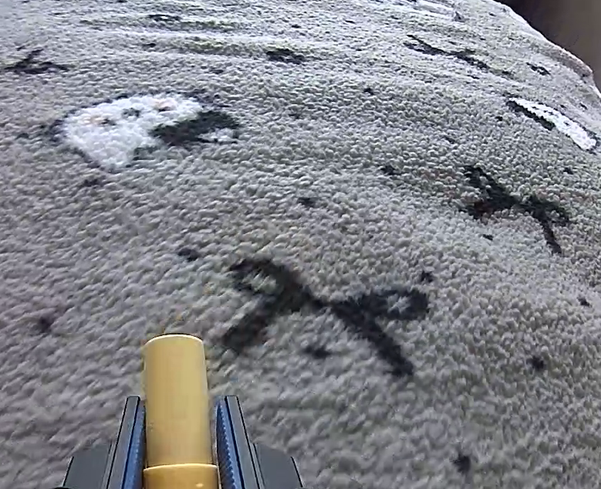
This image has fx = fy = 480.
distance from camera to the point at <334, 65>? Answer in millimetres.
340 millimetres.
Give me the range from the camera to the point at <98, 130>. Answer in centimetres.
23.7 centimetres.
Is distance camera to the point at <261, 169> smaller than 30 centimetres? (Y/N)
Y.
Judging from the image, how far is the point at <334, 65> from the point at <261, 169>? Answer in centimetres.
15.0 centimetres.
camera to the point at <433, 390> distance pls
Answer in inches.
6.4 inches.
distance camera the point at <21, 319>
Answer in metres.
0.148 metres.
